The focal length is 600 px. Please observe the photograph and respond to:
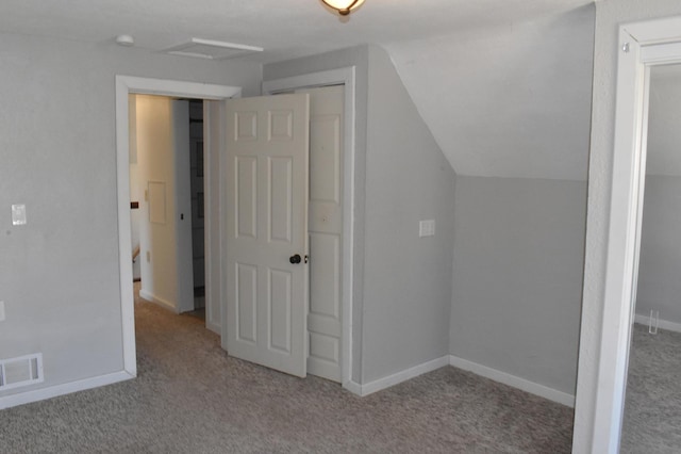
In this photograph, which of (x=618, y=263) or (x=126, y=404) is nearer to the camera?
(x=618, y=263)

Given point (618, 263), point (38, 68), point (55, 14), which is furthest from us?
point (38, 68)

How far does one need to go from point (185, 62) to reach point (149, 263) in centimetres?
257

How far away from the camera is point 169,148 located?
216 inches

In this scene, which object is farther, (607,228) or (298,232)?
(298,232)

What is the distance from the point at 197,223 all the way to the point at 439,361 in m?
2.83

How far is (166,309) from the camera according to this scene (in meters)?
5.73

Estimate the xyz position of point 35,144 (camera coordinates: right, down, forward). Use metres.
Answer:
(-1.83, -0.49, 3.58)

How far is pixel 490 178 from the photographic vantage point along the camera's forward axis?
407 cm

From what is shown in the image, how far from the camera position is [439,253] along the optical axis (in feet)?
13.9

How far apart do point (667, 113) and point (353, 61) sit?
1.86 m

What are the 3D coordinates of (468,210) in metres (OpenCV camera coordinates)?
(0.90, -0.12, 4.21)

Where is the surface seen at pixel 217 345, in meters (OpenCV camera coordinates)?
(-0.98, 0.94, 4.75)

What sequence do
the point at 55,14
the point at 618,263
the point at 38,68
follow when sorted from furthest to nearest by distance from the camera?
1. the point at 38,68
2. the point at 55,14
3. the point at 618,263

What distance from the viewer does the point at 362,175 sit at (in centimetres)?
371

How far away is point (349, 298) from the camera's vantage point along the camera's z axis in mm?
3871

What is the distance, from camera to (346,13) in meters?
2.15

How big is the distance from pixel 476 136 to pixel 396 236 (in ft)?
2.68

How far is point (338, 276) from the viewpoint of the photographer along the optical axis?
12.9 ft

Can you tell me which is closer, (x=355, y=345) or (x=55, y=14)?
(x=55, y=14)

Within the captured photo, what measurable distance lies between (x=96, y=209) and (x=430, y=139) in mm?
2232

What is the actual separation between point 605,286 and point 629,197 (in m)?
0.39

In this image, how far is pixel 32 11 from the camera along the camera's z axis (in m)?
2.92
